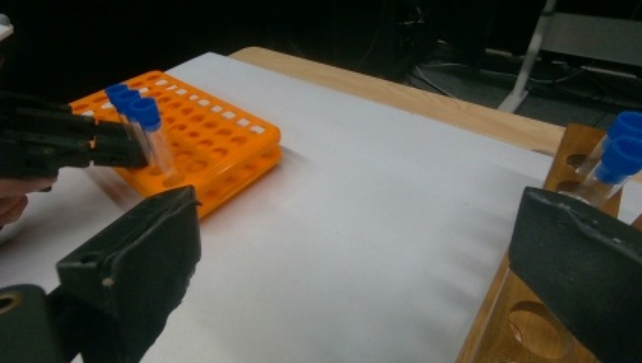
Prompt: Give the depth of the wooden rack seen at (523, 318) relative to the camera. Use inches.
Response: 5.3 inches

Prompt: Of point (362, 247) and the orange tube rack seen at (220, 136), which has the smaller depth?
Response: point (362, 247)

Prompt: What's the additional depth of point (423, 279) compared with point (554, 288)? Use inches.
Response: 6.6 inches

Prompt: Of point (203, 147) and point (105, 150), which lies nearer to the camera?
Response: point (105, 150)

Prompt: point (308, 139) further than 7.3 inches from cam
Write 1 for yes and 0 for no.
Response: 1

Prompt: Is point (186, 235) less than 4 inches away from where the picture was taken? Write 1 for yes and 0 for no.
Response: 1

Prompt: If I drew a straight line from the orange tube rack seen at (220, 136) to the wooden rack seen at (523, 318), how long would it be? Use inches.
Response: 10.8 inches

Prompt: Point (186, 235) to point (362, 247), how far? Use inches.
Response: 7.9 inches

